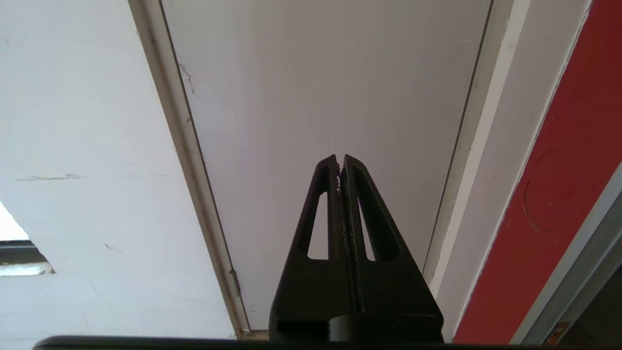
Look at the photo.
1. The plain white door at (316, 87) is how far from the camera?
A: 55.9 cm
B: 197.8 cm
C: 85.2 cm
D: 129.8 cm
A
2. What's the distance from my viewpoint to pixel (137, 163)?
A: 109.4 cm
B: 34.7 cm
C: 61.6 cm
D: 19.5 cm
C
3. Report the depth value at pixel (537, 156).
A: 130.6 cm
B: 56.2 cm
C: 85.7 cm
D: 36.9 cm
B
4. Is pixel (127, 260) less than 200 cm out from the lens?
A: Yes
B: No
A
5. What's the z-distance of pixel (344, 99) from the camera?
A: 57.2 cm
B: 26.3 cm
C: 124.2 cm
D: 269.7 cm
A
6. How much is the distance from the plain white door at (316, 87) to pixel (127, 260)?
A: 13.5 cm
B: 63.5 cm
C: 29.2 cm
B
